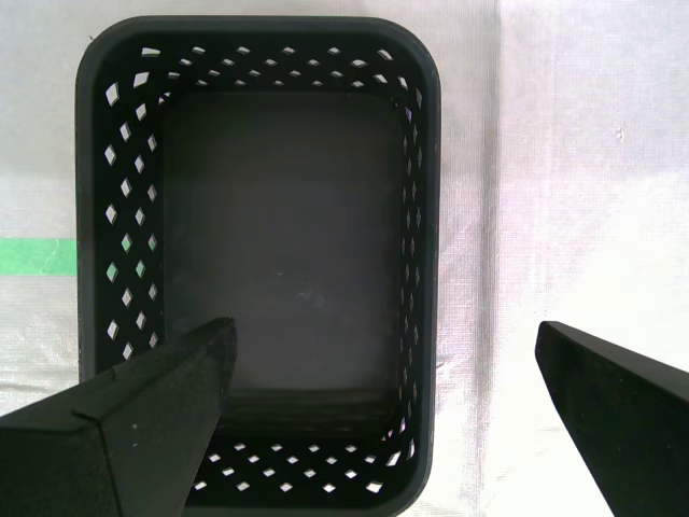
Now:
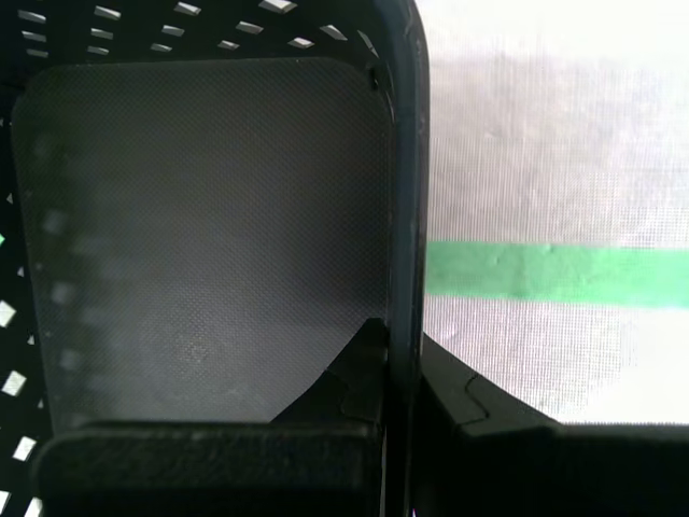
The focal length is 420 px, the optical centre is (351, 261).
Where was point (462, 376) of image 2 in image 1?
on the gripper
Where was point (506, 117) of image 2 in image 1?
out of view
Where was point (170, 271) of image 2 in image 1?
out of view
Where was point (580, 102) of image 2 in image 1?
out of view
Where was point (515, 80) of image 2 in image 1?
out of view
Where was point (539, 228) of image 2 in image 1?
out of view
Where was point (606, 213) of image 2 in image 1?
out of view
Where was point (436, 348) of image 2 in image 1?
on the gripper
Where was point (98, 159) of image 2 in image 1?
out of view
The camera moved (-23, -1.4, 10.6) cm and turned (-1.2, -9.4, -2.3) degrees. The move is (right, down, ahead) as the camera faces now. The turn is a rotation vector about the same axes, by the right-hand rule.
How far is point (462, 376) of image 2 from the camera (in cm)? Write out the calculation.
Same point in image 1: it moves with the camera, so can't triangulate
Estimated depth ≈ 7.3 cm
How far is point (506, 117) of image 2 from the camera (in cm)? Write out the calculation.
Same point in image 1: out of view, so can't triangulate
Estimated depth ≈ 13.7 cm
